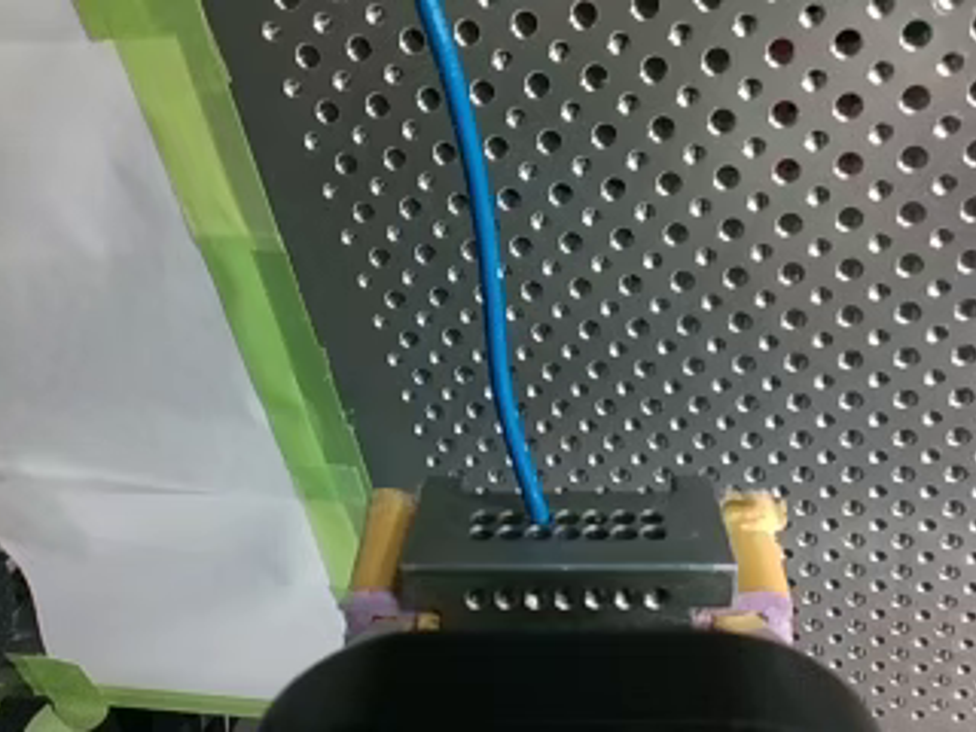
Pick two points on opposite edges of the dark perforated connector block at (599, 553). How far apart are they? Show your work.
True span ≈ 3.9 cm
Opposite edges: (404, 551), (730, 555)
Span in pixels = √((730 - 404)² + (555 - 551)²) = 326 px
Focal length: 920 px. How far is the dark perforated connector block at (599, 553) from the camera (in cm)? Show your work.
Distance = focal length × true span / span in pixels = 920 × 3.9 / 326 = 11.0 cm
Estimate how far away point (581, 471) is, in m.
0.429
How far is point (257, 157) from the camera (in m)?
0.353
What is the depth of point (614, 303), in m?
0.366
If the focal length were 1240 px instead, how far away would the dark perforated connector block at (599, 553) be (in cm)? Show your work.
Distance = focal length × true span / span in pixels = 1240 × 3.9 / 326 = 14.8 cm
